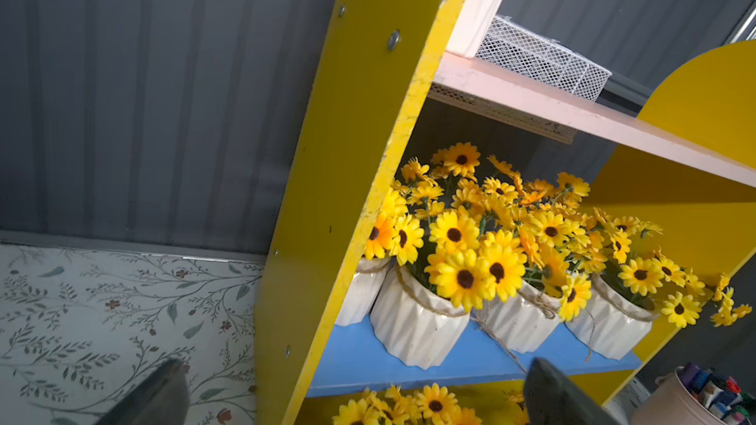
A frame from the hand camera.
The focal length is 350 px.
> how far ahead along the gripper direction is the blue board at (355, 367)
0.150 m
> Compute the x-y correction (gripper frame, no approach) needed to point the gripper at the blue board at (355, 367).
right: 0.002 m and down: 0.202 m
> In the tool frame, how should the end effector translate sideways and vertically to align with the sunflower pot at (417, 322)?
right: 0.059 m and down: 0.169 m
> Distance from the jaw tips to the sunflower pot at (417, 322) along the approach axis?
0.169 m
